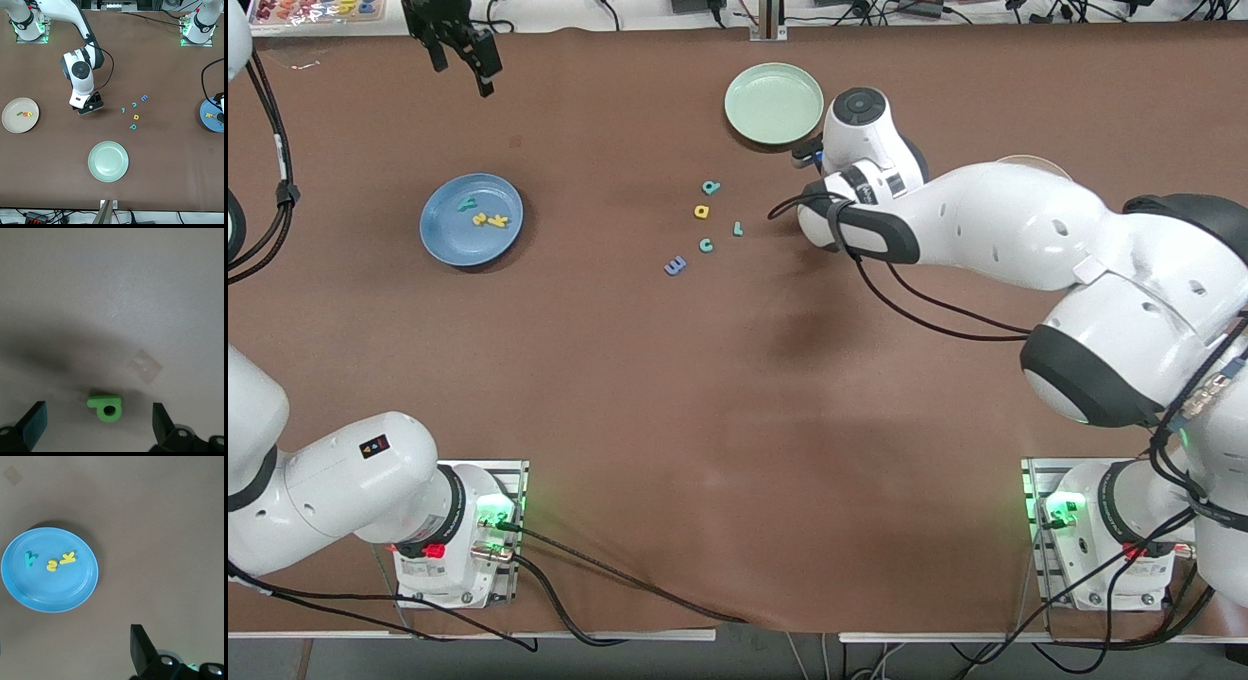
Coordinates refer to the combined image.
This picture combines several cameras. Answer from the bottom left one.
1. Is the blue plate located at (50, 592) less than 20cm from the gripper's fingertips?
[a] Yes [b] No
[b]
